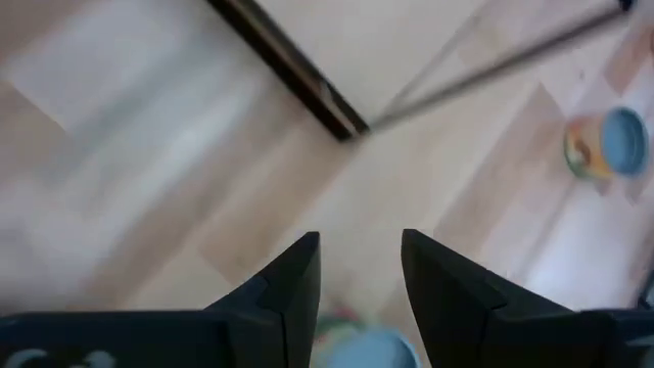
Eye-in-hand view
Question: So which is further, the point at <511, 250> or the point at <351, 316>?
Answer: point at <511, 250>

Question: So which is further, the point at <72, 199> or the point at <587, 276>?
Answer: point at <587, 276>

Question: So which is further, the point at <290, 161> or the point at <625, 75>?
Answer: point at <625, 75>

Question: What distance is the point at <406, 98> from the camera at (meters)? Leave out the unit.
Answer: 0.258

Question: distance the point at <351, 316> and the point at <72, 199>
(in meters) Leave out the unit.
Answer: 0.188

